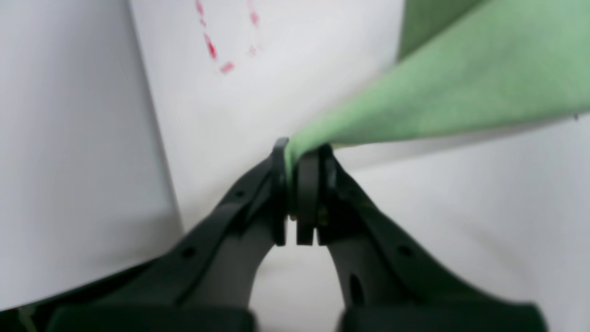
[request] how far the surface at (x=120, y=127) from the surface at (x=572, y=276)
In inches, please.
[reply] Approx. 21.9 in.
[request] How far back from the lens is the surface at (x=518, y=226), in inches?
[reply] Approx. 7.2 in.
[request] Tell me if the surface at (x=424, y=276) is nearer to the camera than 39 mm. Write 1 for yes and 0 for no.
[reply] 0
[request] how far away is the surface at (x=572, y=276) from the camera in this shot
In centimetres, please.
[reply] Approx. 16.8 cm.
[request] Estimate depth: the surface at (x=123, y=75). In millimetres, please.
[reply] Approx. 418 mm.
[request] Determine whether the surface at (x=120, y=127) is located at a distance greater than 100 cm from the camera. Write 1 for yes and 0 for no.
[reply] 0
